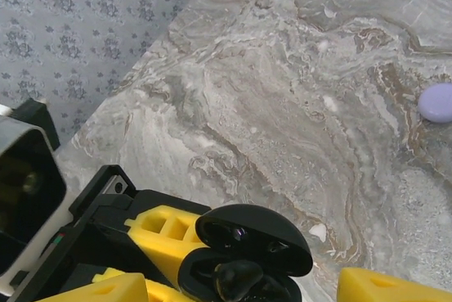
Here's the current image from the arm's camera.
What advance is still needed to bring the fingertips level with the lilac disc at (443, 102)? 28.3 centimetres
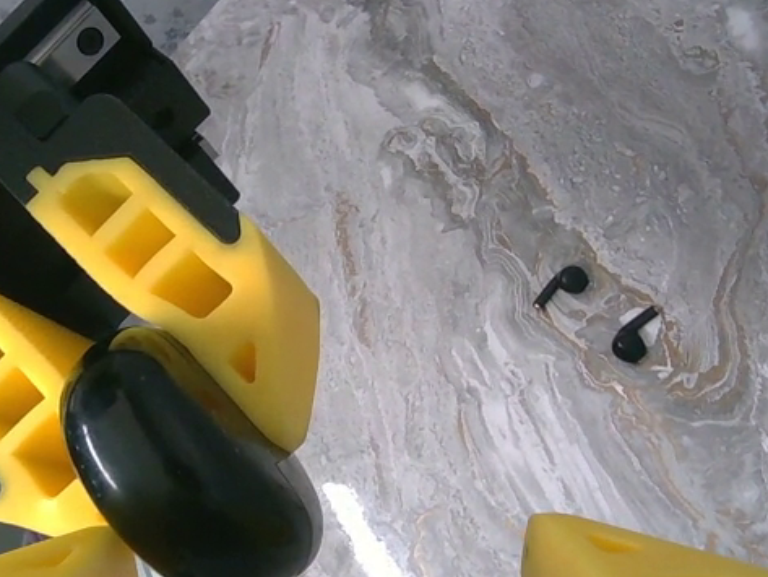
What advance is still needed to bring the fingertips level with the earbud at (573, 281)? 25.3 centimetres
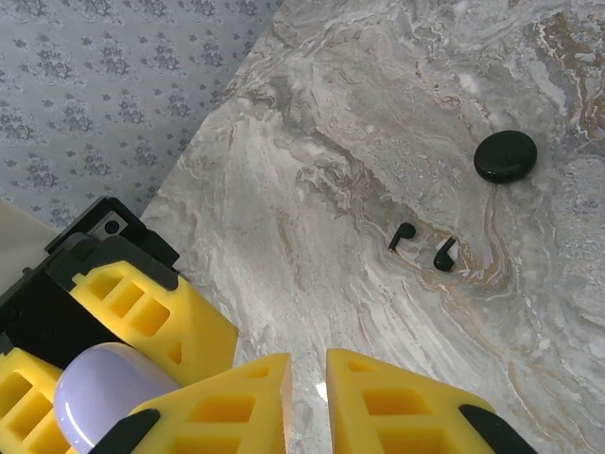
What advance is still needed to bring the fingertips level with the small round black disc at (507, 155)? 24.0 centimetres
